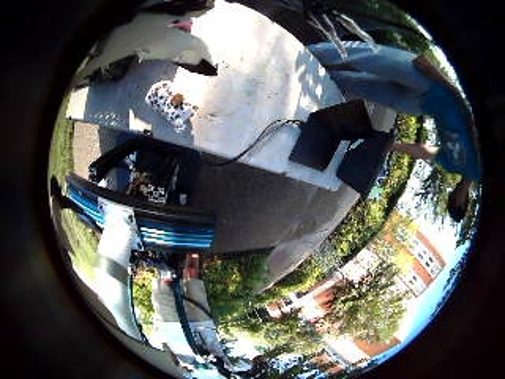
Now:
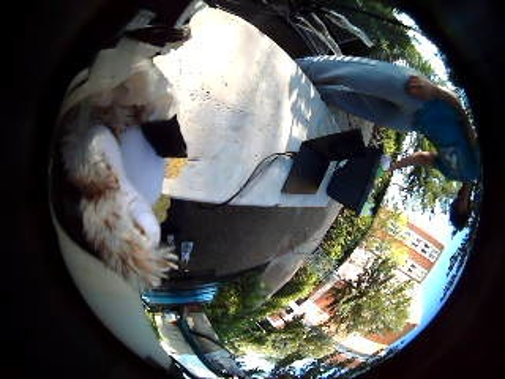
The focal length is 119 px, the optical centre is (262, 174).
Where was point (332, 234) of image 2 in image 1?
[341, 229]
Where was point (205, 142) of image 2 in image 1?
[223, 102]
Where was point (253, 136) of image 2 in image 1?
[264, 101]
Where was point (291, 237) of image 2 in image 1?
[300, 224]
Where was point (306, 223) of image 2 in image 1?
[317, 212]
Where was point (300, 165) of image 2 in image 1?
[308, 136]
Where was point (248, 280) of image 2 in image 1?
[252, 261]
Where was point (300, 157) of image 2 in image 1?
[308, 127]
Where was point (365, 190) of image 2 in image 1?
[373, 174]
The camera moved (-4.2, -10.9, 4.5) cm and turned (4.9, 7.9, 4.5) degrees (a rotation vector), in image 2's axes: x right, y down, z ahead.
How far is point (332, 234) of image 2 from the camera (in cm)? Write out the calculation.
In image 1: (341, 229)
Lens distortion: too large to triangulate
Depth ≈ 341.5 cm
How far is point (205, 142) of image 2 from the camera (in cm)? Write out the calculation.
In image 1: (223, 102)
Lens distortion: too large to triangulate
Depth ≈ 28.5 cm
